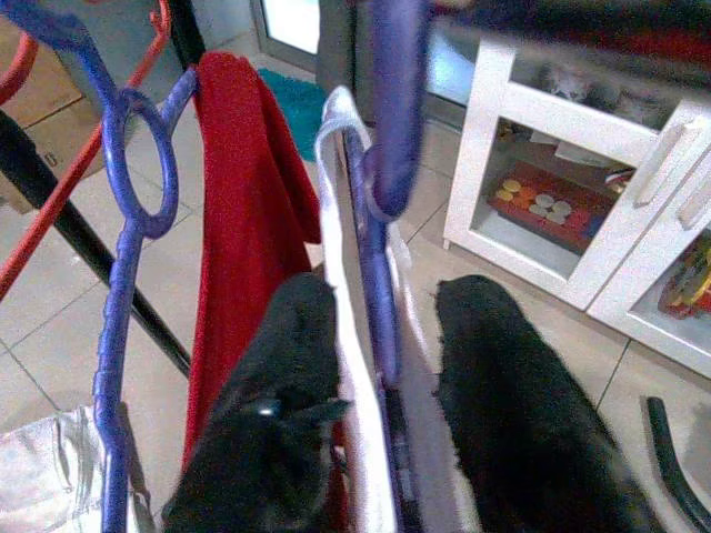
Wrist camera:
Q: So how far away from us is the surface at (653, 345) in this picture? Tell me briefly.
A: Depth: 87.5 cm.
Q: For this image, determine the depth of the surface at (467, 265). Tell me briefly.
A: Close to 106.2 cm.
Q: I need to know: is the surface at (632, 107) over 32 cm from the camera? Answer yes or no.
A: yes
Q: Taking the surface at (623, 200) as the reference, how far behind it is the surface at (519, 198) in depth? Answer in a sentence.
A: My estimate is 30.2 cm.
Q: Distance of the surface at (700, 319) from the lens? Answer in a sentence.
A: That's 86.6 cm.
Q: Tell me the distance between the camera and the surface at (474, 225). Tell me briefly.
A: Close to 99.8 cm.
Q: If you stretched a string from the surface at (519, 198) straight to the surface at (700, 319), how long would it be? Answer in a sentence.
A: My estimate is 41.8 cm.
